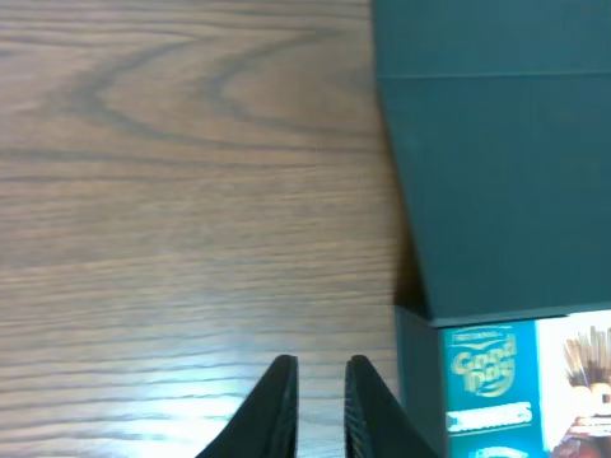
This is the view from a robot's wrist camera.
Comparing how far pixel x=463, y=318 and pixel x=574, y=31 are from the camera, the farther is pixel x=574, y=31.
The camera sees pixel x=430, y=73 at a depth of 11.9 in.
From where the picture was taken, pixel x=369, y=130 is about 11.8 in away.
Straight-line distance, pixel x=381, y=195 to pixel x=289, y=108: 3.6 in.
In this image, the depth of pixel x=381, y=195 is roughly 11.8 in.
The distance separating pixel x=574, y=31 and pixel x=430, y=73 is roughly 4.8 in.
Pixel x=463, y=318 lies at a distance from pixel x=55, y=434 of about 10.9 in.
